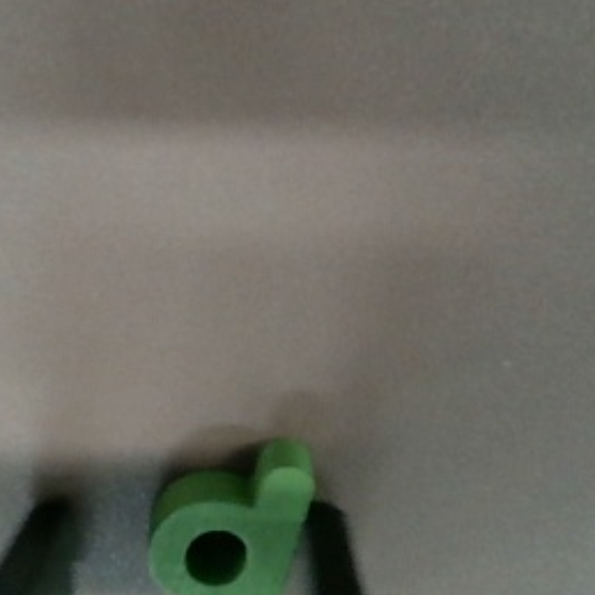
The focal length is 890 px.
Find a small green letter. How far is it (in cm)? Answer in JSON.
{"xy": [223, 529], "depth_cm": 15.4}
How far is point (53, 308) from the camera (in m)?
0.139
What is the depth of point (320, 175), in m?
0.131
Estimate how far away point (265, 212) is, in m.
0.133
